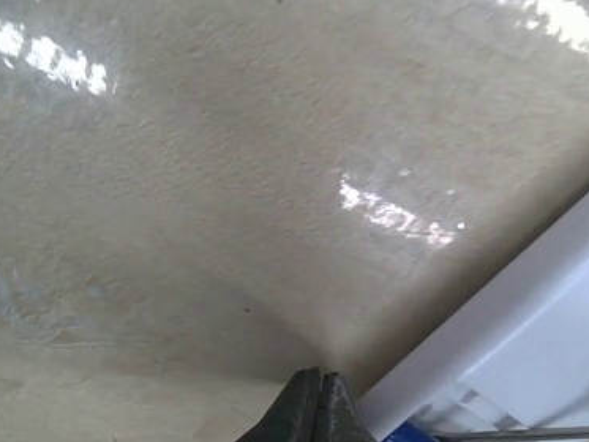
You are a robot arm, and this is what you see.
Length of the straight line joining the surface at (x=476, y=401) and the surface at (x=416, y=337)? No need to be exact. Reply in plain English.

Just about 0.02 meters.

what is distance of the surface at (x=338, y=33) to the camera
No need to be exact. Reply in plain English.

I'd say 0.12 meters.

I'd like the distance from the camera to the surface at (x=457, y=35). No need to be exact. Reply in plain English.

Somewhere near 0.12 meters.

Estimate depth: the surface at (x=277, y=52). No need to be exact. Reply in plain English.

Somewhere near 0.12 meters.

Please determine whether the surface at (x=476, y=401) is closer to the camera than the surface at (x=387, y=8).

No.

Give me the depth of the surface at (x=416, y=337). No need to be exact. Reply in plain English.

Somewhere near 0.15 meters.

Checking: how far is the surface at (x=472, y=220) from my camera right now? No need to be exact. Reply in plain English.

I'd estimate 0.14 meters.

